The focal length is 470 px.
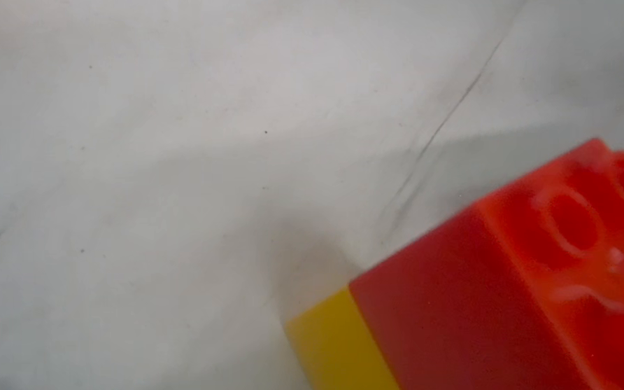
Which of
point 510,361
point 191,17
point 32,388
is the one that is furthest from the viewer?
point 191,17

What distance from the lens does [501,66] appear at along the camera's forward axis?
211 mm

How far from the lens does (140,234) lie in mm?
122

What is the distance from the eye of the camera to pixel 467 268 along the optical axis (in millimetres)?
71

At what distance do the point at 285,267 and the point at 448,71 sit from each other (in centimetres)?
10.9

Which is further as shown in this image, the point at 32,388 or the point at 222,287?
the point at 222,287

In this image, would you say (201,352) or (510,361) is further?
(201,352)

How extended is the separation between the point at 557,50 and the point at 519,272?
20.2 centimetres

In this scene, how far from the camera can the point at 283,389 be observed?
0.12 m

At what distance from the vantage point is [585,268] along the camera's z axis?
0.07m

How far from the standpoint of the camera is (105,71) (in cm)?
13.6

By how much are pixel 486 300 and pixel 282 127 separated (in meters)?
0.10

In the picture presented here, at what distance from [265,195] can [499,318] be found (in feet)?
0.28

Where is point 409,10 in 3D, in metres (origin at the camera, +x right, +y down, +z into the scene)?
(0.040, -0.074, 0.203)

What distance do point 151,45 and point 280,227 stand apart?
0.07 m

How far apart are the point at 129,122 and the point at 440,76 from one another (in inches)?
4.84

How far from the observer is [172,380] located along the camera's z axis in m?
0.11

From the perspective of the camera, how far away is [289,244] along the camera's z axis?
0.452 ft

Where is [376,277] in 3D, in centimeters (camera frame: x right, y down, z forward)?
(1.1, 1.4, 9.0)

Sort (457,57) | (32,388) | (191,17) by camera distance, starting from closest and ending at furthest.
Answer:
(32,388) < (191,17) < (457,57)

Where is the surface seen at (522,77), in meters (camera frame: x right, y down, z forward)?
(0.090, -0.048, 0.212)

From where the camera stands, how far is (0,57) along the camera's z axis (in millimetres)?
125

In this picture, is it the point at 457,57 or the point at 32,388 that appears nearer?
the point at 32,388
